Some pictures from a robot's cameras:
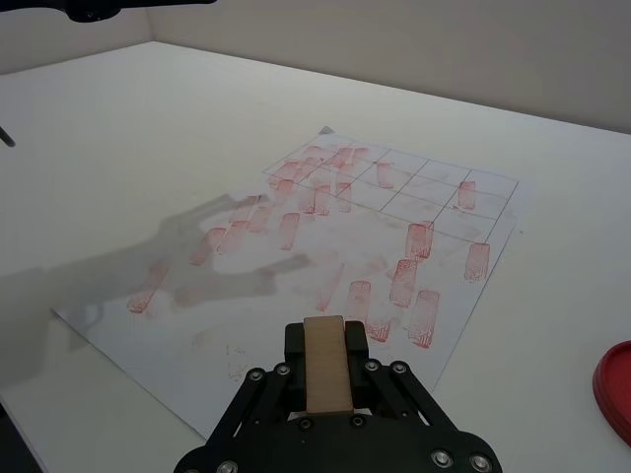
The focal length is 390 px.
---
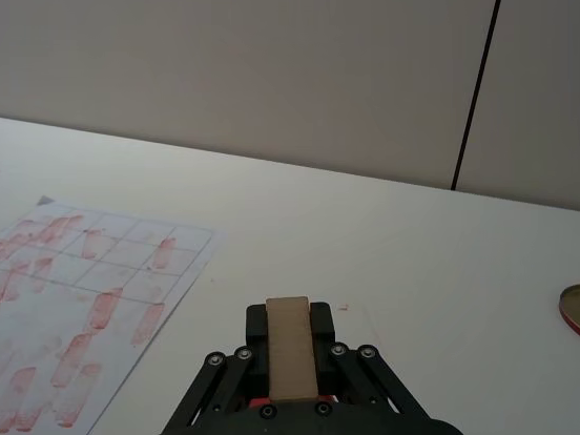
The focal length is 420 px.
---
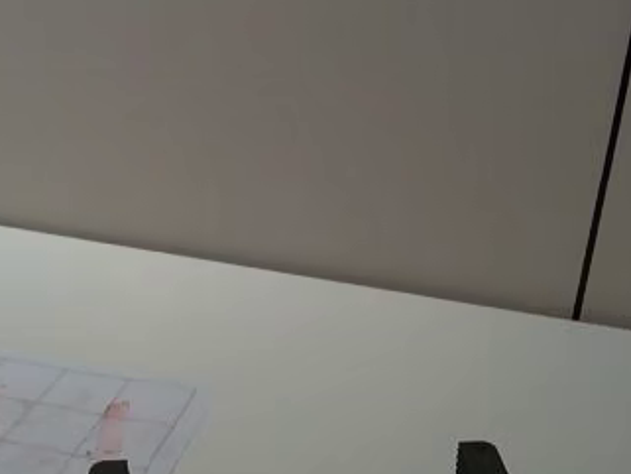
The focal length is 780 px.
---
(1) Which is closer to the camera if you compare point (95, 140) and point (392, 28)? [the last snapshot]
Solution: point (392, 28)
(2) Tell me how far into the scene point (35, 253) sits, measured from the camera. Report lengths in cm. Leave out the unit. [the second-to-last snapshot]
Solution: 34.3
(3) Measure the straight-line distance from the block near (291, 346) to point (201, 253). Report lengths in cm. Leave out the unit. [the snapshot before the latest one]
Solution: 21.6
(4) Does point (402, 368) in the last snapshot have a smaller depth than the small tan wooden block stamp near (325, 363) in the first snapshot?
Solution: Nope
